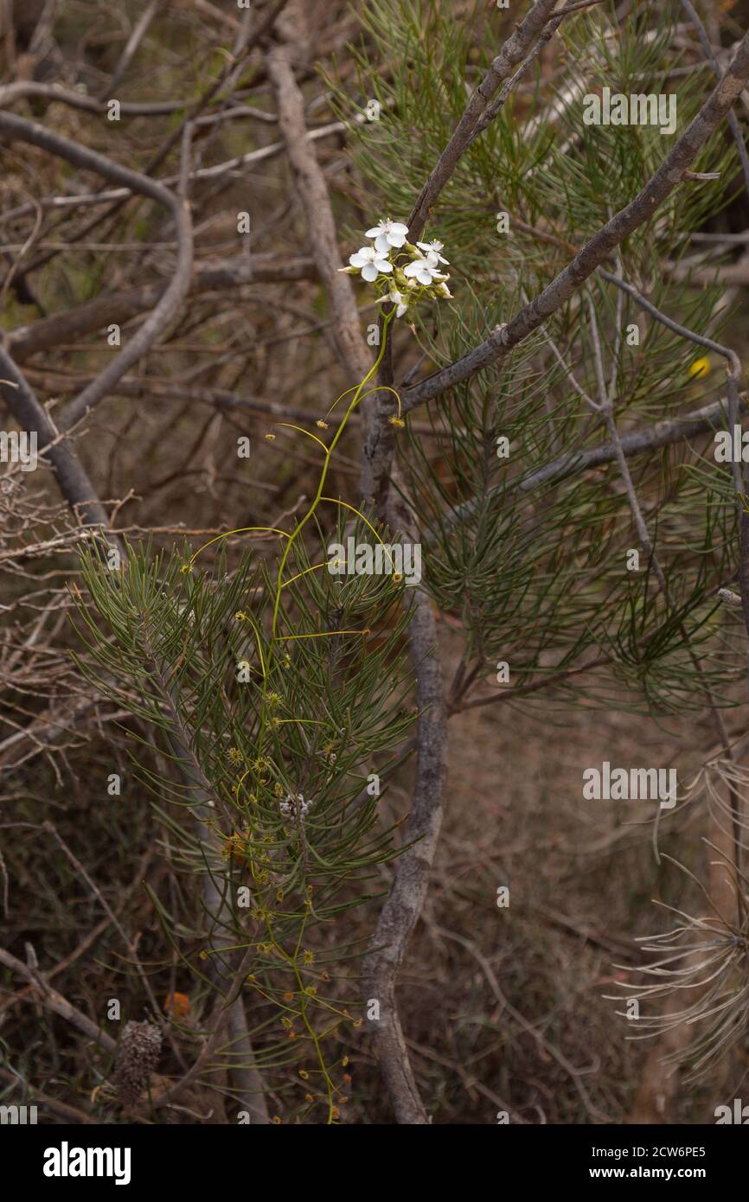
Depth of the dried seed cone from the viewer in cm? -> roughly 101.7 cm
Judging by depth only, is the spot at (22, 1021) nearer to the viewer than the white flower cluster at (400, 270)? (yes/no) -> no
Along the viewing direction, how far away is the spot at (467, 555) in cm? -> roughly 99.0 cm
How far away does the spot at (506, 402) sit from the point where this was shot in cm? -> roughly 96.3 cm
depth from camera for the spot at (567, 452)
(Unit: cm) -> roughly 102.6 cm
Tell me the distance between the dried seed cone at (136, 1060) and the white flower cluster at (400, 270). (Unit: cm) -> roughly 51.5 cm
